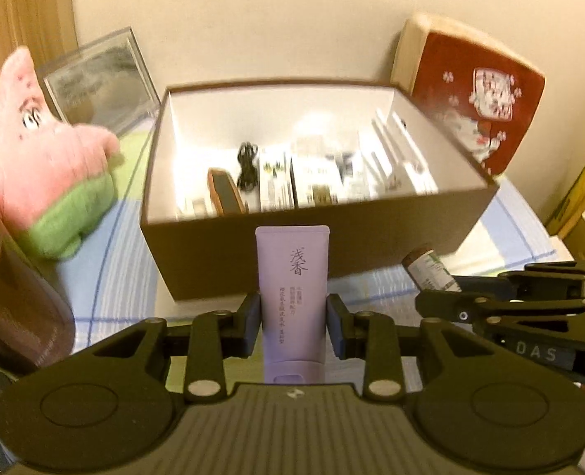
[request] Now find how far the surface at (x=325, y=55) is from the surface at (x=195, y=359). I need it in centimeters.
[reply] 61.2 cm.
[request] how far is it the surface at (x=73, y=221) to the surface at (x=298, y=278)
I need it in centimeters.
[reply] 26.7 cm.
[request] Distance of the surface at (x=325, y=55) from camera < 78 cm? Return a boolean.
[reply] True
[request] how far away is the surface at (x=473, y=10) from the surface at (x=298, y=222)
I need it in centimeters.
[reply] 67.5 cm.
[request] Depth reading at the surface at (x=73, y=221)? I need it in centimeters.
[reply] 26.8 cm.
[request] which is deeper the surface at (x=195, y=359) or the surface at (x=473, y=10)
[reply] The surface at (x=473, y=10).
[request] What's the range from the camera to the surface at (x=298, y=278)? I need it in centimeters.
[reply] 14.6 cm.
